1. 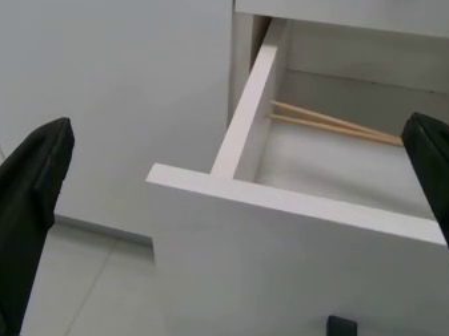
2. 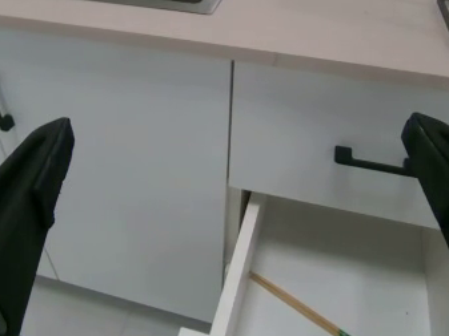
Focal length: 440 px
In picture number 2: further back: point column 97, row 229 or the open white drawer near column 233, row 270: Point column 97, row 229.
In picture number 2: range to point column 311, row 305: 70.4 cm.
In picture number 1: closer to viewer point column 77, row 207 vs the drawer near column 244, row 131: The drawer near column 244, row 131.
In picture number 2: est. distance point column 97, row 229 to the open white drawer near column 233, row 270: 31.6 cm.
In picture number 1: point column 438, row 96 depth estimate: 64.4 cm.
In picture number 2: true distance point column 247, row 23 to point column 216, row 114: 11.9 cm.
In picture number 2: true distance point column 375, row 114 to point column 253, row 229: 24.4 cm.
